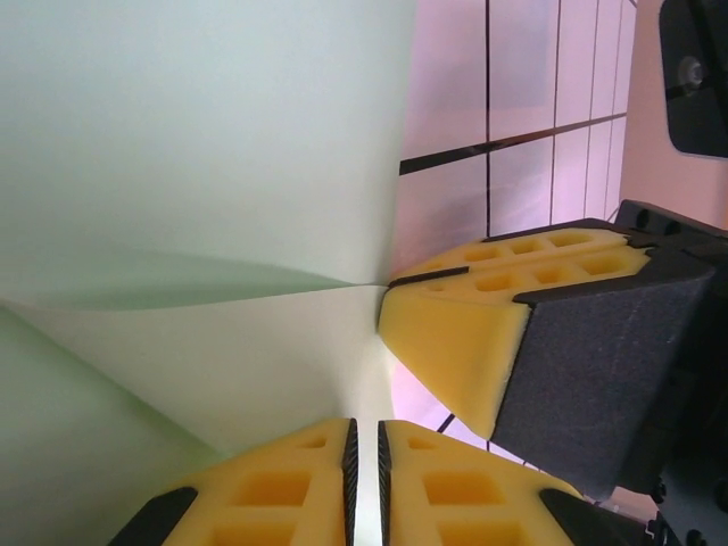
Query: Camera-to-spot at (51, 470) range?
Result: 2.5 inches
Query: Camera-to-spot at (67, 512) range?
Result: 2.6 inches
Query: Camera-to-spot at (701, 51) range?
Result: 4.7 inches
Query: Camera-to-spot at (520, 367) range?
Result: 3.9 inches
Query: Camera-to-spot at (535, 286) range?
Result: 4.1 inches
